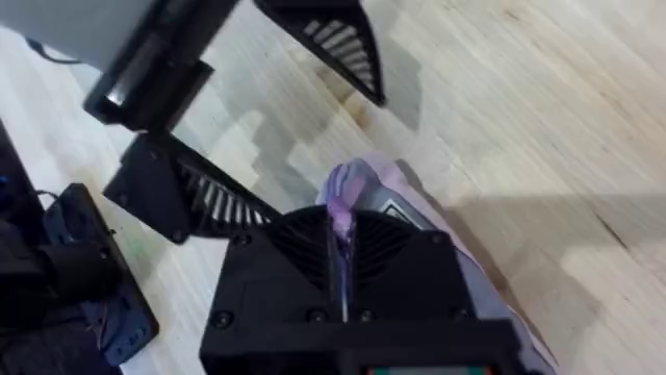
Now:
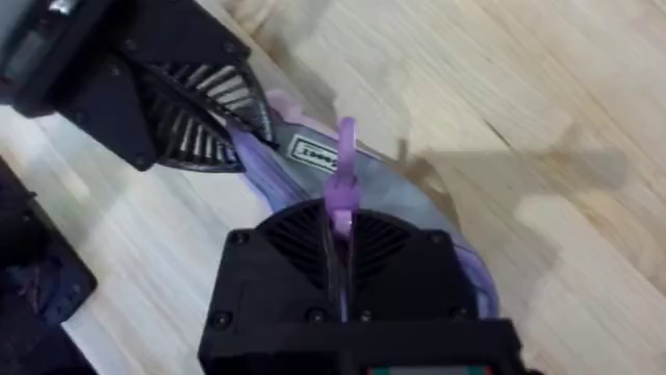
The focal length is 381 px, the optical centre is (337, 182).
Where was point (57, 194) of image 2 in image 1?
[134, 234]
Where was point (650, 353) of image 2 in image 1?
out of view
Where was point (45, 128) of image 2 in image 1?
hidden
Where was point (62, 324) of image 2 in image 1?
[121, 366]
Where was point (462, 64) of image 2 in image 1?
[572, 150]
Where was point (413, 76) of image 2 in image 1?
[514, 158]
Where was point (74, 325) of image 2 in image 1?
[130, 366]
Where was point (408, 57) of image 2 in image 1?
[509, 138]
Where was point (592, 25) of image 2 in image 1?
out of view
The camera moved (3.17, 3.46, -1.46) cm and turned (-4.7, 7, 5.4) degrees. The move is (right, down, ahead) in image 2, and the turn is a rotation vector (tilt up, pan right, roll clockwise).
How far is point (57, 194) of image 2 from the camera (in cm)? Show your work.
Same point in image 1: (134, 234)
Lens distortion: small
Without the rotation = (134, 234) rotated by (4.7, -7, -5.4) degrees = (77, 228)
Parallax in y = 228 - 194 = 34 px
Pixels from centre = 228 - 182 = 46 px
Depth = (focal length * move down - pixels from centre * move ahead) / parallax = (381 * 3.46 - 46 * (-1.46)) / 34 = (1318.26 - (-67.16)) / 34 = 1385.42 / 34 = 40.7 cm
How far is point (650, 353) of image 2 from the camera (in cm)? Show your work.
Same point in image 1: out of view, so can't triangulate
Depth ~ 28.3 cm
